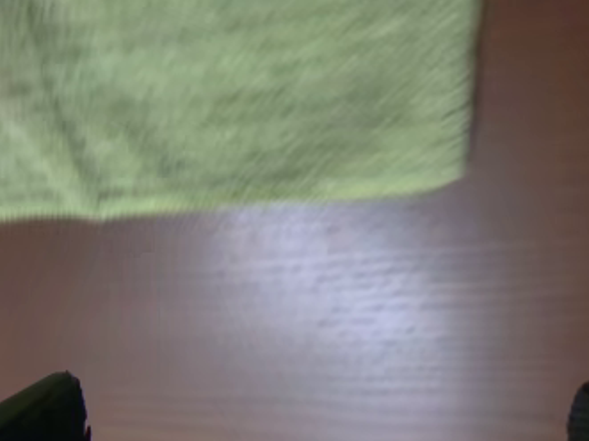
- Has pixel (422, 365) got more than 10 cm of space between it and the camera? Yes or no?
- yes
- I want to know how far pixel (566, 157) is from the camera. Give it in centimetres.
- 17.6 cm
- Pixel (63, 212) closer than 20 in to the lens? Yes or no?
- yes
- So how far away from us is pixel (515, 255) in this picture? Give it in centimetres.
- 19.6 cm
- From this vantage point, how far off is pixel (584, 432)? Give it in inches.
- 3.5 in
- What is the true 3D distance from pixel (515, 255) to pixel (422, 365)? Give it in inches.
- 2.4 in
